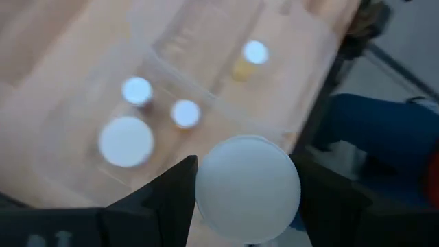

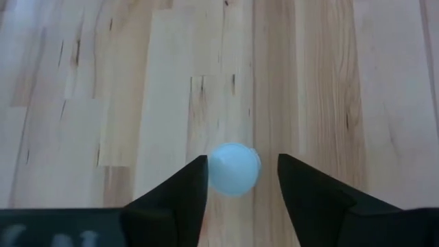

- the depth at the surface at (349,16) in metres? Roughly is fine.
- 0.17m
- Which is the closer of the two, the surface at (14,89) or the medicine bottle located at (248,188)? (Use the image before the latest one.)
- The medicine bottle located at (248,188)
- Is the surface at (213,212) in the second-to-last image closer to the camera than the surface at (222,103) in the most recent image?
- Yes
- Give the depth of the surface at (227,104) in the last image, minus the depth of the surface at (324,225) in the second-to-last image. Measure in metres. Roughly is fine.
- 0.11m
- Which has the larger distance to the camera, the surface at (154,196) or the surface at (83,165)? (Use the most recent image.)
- The surface at (83,165)
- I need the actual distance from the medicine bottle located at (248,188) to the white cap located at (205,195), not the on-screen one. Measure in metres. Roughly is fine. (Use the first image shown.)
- 0.02m
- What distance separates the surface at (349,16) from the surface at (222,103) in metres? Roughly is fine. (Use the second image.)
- 0.12m
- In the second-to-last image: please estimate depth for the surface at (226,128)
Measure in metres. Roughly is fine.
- 0.30m
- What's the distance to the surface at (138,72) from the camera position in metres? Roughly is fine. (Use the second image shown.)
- 0.21m
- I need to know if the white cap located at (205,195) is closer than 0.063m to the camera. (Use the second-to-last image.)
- No
